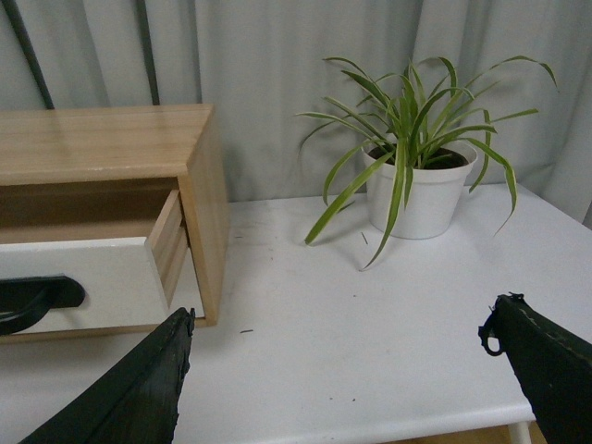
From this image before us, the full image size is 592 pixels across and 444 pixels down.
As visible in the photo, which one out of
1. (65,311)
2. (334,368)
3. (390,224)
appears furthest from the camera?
(390,224)

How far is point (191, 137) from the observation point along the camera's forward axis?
40.6 cm

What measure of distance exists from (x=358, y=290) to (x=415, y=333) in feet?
0.316

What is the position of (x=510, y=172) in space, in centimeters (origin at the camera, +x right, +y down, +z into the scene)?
(23.8, -6.0, 40.8)

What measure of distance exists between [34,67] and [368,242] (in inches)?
23.30

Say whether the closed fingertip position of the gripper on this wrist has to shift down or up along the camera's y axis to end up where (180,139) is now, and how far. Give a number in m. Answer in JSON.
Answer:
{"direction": "up", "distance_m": 0.118}

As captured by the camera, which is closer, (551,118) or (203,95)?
(203,95)

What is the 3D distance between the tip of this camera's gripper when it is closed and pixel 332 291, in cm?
40.8

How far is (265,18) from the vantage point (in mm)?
545

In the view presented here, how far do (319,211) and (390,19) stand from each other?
336mm

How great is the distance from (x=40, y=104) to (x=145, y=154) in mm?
369

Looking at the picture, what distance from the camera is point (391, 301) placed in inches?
18.99

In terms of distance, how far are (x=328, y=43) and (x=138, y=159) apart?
37.7cm

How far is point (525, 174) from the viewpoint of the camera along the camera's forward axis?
2.393 feet

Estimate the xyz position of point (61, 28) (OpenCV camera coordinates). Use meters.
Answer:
(-0.342, -0.289, 0.531)

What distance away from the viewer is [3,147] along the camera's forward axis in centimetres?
39.3

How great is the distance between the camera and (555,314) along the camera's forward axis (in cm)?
45.5

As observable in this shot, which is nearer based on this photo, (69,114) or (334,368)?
(334,368)

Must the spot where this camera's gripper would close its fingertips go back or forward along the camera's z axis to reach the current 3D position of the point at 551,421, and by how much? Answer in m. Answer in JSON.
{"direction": "back", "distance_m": 0.020}

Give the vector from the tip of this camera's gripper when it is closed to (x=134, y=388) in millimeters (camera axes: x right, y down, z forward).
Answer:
(-39, 9, -29)

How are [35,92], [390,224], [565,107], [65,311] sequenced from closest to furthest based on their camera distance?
[65,311], [390,224], [35,92], [565,107]

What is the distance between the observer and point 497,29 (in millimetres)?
579

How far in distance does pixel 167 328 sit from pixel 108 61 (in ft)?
1.925

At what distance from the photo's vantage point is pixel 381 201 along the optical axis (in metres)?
0.594

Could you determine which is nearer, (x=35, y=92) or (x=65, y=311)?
(x=65, y=311)

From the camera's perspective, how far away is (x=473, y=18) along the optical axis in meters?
0.583

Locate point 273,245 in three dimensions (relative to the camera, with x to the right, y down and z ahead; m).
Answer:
(-0.038, 0.031, 0.601)
